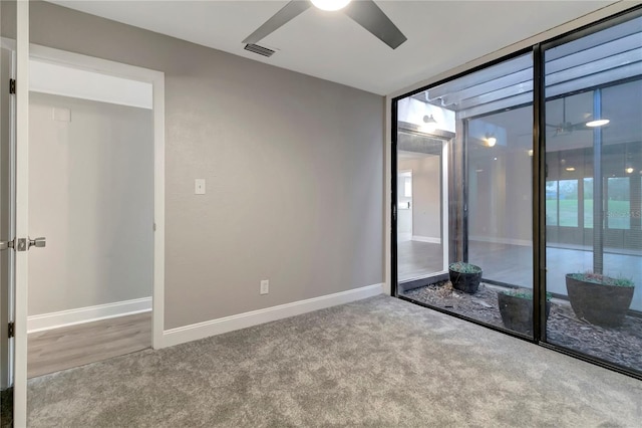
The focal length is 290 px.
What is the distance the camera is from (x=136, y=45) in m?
2.27

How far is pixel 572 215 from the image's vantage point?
230 centimetres

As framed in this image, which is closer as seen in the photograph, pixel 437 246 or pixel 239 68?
pixel 239 68

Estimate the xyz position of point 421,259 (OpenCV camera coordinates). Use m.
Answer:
(1.48, 0.67, 4.32)

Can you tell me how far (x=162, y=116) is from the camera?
2.36 metres

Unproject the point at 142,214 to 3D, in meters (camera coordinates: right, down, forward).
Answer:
(-2.01, 0.01, 3.31)

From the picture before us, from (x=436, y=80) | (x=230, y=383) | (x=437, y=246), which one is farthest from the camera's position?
(x=437, y=246)

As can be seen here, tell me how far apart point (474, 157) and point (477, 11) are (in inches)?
66.2

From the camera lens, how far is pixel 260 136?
9.28 feet

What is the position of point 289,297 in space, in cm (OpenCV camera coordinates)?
(-33, 86, 303)

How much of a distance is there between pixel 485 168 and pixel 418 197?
1.28 metres

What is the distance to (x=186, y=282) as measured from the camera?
97.8 inches

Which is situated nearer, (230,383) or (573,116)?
(230,383)

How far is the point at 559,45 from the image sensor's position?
2342mm

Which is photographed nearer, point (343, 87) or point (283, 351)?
point (283, 351)

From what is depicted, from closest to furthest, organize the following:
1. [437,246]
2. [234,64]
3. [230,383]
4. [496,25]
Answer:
[230,383] < [496,25] < [234,64] < [437,246]

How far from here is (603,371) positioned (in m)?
2.05

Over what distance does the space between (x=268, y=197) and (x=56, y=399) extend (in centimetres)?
200

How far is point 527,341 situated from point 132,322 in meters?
3.69

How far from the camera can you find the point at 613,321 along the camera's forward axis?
2.20 metres

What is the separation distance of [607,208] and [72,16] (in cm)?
405

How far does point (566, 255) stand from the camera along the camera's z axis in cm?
236

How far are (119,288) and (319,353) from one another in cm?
236
